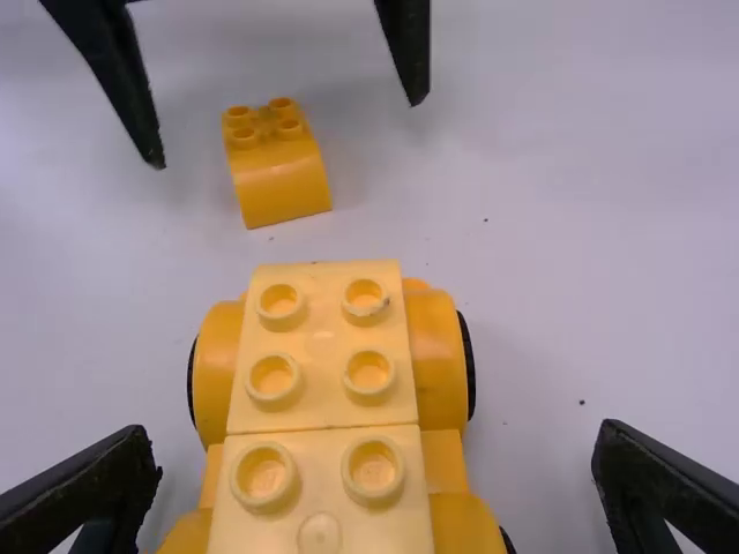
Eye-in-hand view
Taken left-right from the claw, the curved block @ (276, 173) is located 0.034 m left.
Distance from the claw tips to the car @ (322, 381) is estimated at 0.023 m.
The approach depth from the fingertips to the curved block @ (276, 173) is about 0.087 m.
Aiming the end effector at the curved block @ (276, 173) requires, in the camera image, a move up.
